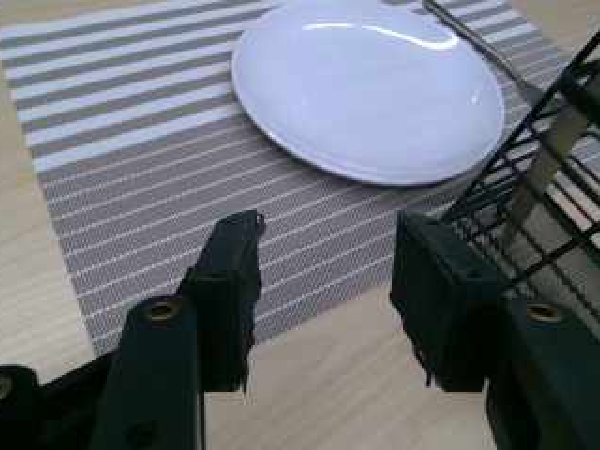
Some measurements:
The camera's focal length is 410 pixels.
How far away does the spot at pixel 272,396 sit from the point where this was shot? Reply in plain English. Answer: The spot at pixel 272,396 appears at a camera distance of 19.2 cm.
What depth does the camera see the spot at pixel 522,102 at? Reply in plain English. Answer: Seen from the camera, the spot at pixel 522,102 lies at a depth of 33.4 cm.
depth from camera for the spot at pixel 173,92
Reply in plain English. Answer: Looking through the camera, the spot at pixel 173,92 is about 28.9 cm away.
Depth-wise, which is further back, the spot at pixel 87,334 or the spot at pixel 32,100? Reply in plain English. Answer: Between the spot at pixel 87,334 and the spot at pixel 32,100, the more distant from the lens is the spot at pixel 32,100.
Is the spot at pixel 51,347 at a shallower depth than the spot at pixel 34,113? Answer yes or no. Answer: Yes
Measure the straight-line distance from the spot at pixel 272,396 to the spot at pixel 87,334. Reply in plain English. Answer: The real-world distance between the spot at pixel 272,396 and the spot at pixel 87,334 is approximately 9.5 cm.
